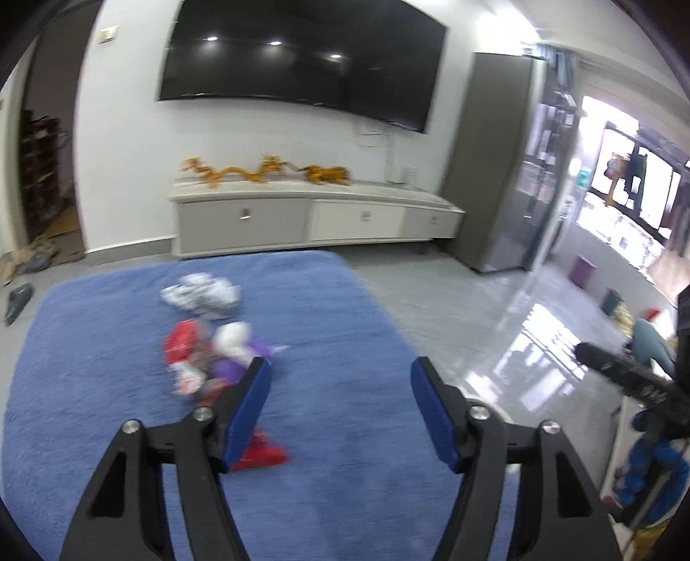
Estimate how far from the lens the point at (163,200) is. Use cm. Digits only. 105.5
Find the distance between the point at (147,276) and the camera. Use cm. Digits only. 34.6
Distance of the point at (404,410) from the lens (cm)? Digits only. 26.3
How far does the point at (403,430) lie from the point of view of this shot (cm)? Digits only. 24.2
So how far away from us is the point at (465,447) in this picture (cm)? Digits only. 6.3
